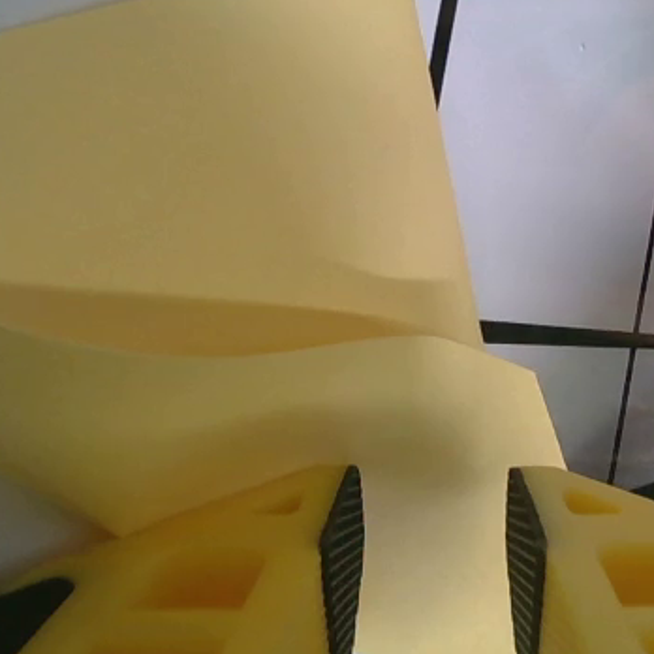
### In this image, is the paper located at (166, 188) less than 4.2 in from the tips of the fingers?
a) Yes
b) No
a

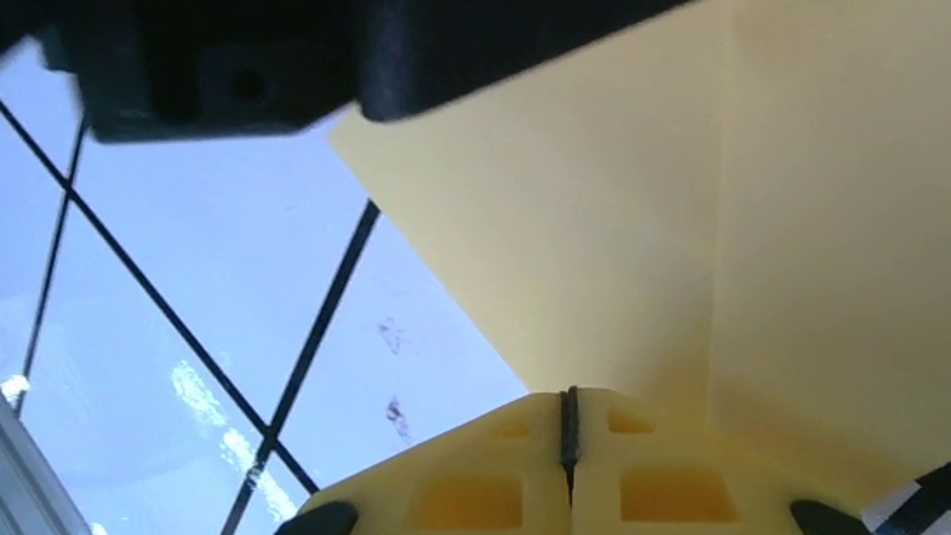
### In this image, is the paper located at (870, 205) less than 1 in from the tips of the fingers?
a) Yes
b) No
b

